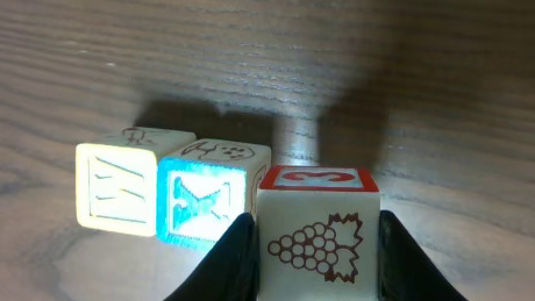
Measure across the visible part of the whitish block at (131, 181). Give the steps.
Physical size: about 3.8 cm
Opposite edges: (126, 232), (137, 128)
Size in pixels = sqrt((137 - 126)^2 + (232 - 128)^2) = 105 px
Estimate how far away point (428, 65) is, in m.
0.133
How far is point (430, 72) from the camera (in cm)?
13.3
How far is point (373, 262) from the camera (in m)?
0.087
